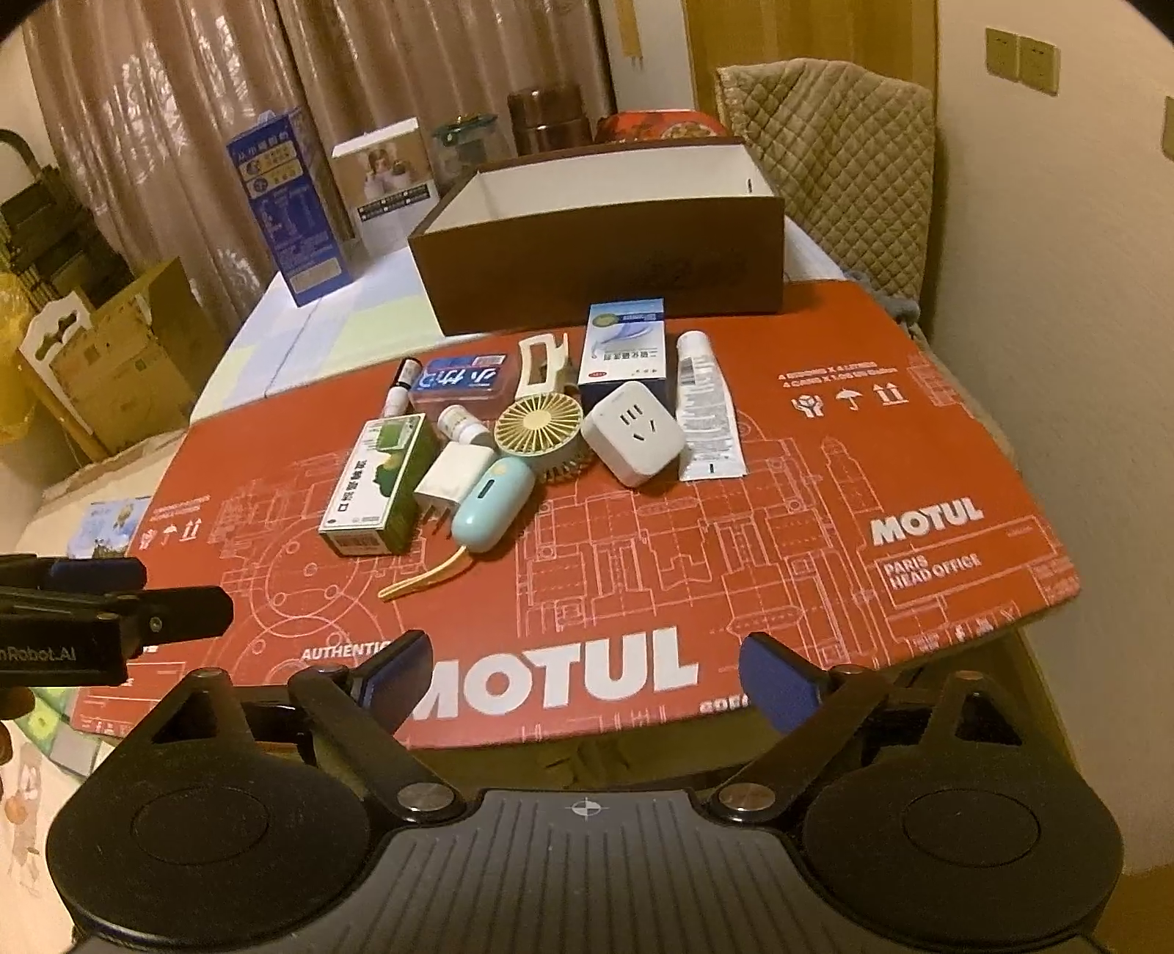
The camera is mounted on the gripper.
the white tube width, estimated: 0.04 meters
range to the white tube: 0.39 meters
